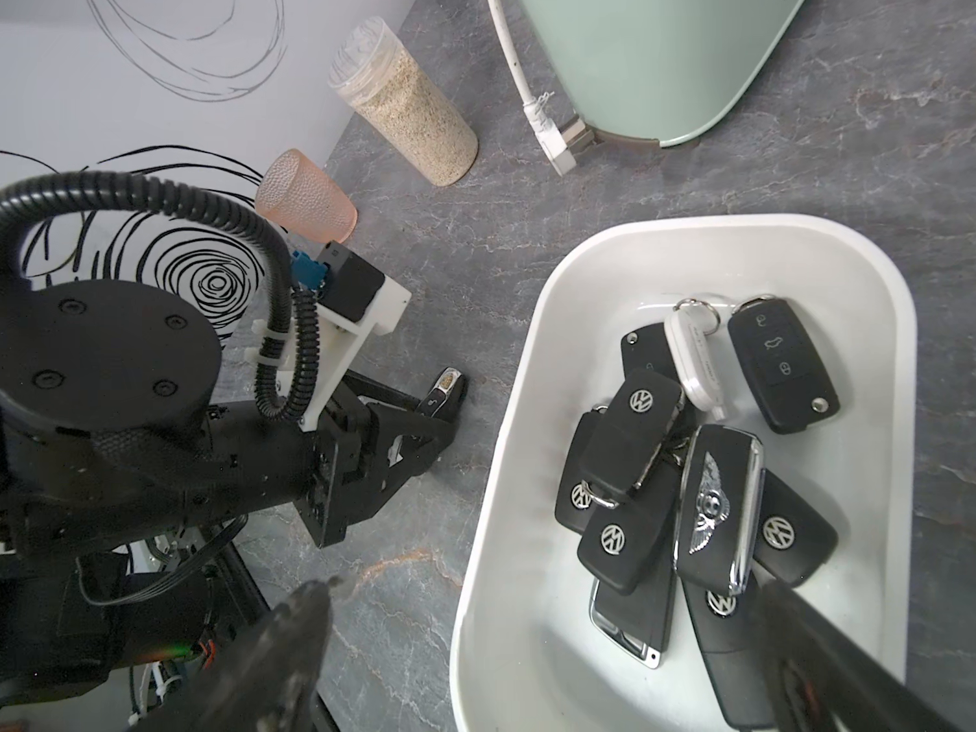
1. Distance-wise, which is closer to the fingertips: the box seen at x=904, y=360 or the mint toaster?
box
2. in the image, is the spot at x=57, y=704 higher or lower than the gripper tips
lower
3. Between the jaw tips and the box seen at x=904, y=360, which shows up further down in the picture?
the jaw tips
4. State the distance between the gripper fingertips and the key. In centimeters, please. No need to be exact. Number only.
25
